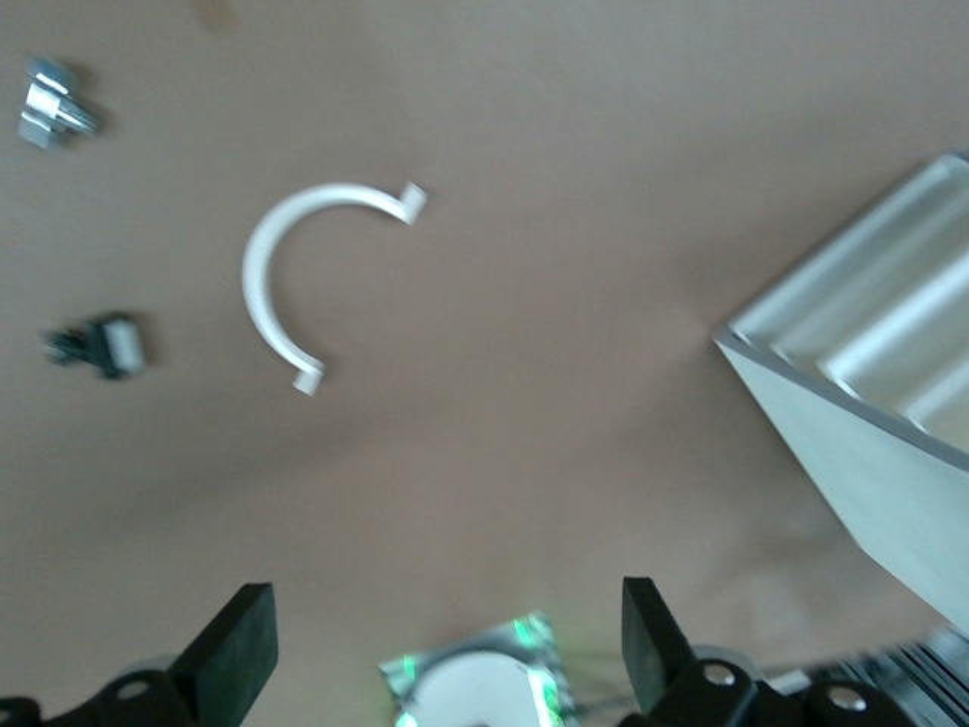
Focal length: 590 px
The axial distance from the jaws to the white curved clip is 0.316 metres.
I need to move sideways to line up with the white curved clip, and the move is 0.132 metres left.
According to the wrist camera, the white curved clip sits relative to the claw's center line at 0.170 metres up.
